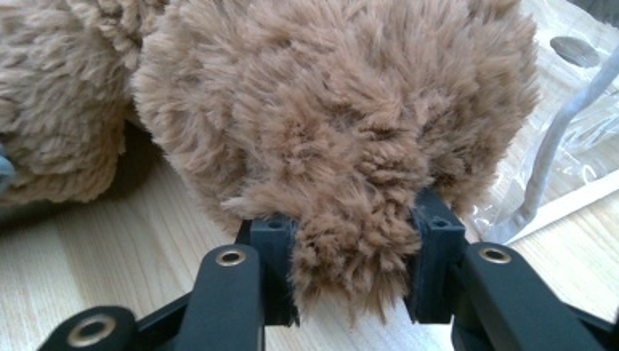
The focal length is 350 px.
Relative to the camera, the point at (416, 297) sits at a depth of 7.8 centimeters.
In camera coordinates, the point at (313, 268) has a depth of 7.9 centimeters.
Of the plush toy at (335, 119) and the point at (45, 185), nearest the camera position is the plush toy at (335, 119).
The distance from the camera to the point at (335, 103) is 7.9 centimeters.
